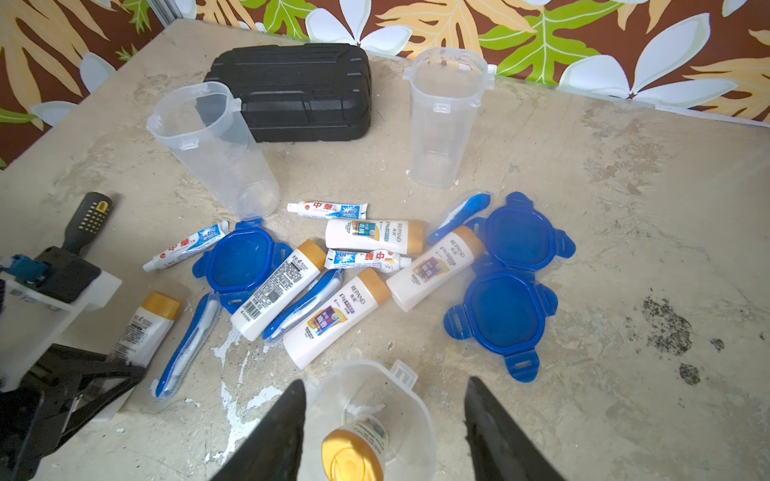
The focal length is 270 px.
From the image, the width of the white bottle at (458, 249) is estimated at 1.5 in.
